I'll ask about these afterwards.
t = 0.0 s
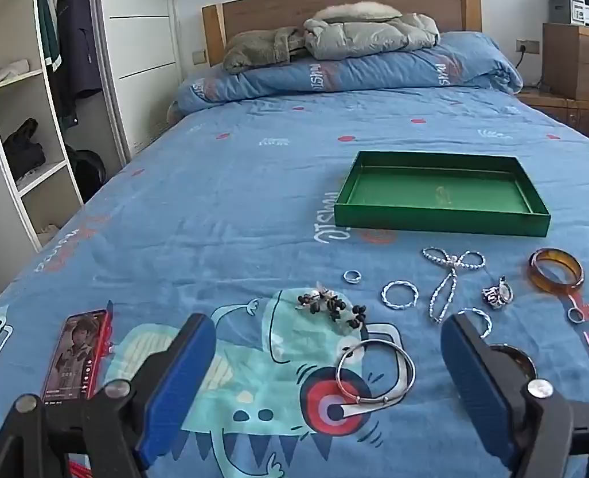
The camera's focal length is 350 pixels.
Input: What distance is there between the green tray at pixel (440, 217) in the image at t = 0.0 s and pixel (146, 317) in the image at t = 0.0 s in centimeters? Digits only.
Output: 39.1
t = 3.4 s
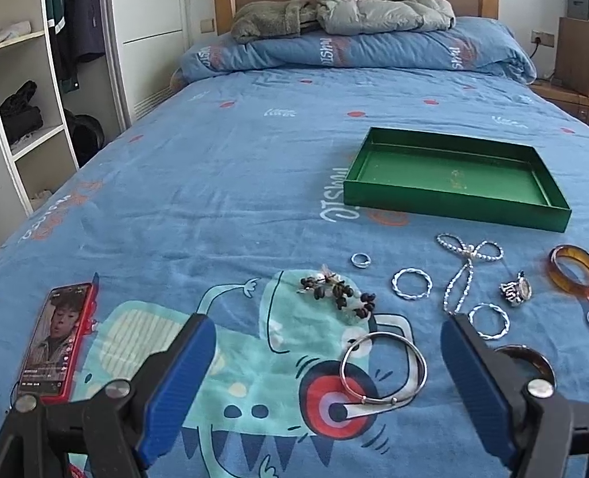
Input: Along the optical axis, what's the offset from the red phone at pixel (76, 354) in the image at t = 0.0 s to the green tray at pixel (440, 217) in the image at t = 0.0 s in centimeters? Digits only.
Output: 7.4
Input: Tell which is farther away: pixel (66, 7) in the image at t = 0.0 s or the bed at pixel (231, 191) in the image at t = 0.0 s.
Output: pixel (66, 7) in the image at t = 0.0 s
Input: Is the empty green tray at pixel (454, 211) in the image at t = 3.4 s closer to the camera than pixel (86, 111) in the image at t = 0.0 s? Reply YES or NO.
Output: YES
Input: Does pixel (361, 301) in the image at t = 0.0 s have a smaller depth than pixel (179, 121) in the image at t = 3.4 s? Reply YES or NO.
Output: YES
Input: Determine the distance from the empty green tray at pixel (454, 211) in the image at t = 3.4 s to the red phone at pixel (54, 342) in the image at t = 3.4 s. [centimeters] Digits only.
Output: 49.3
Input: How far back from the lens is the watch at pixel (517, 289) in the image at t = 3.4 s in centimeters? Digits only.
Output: 29.6
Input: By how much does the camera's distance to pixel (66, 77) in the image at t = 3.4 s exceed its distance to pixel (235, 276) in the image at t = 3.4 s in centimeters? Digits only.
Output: 71.0
